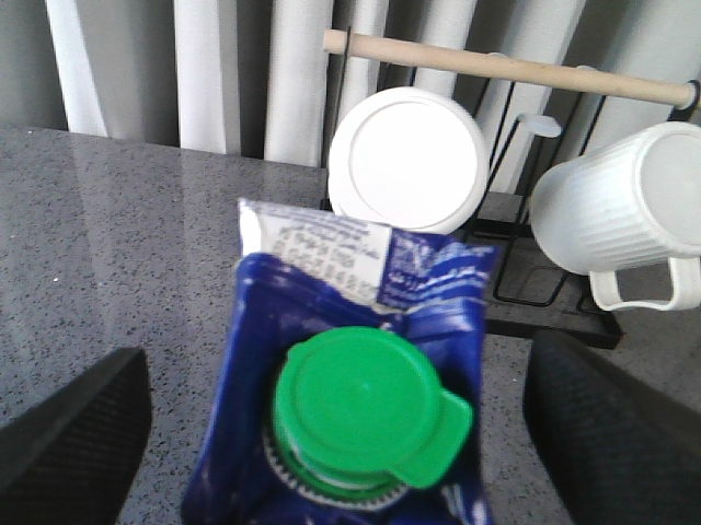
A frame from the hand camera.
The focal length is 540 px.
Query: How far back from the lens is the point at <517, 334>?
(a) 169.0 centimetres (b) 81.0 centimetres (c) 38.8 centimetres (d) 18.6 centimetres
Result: c
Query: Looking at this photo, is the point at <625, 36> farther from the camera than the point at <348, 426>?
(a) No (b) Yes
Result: b
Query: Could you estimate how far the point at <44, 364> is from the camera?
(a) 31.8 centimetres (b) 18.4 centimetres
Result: a
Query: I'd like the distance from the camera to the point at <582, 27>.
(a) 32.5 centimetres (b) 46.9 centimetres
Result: b
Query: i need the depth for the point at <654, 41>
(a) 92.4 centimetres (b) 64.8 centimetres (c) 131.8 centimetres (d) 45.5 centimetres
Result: d
